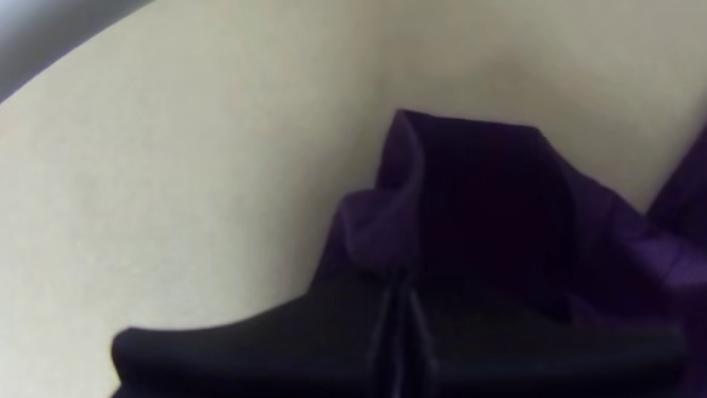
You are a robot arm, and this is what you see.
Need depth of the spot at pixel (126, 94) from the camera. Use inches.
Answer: 6.0
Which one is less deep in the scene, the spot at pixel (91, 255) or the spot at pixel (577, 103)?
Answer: spot at pixel (91, 255)
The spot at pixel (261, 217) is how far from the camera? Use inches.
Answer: 5.9
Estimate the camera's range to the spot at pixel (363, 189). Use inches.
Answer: 6.0
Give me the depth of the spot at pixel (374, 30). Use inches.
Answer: 6.4
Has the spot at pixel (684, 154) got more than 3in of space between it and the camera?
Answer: yes
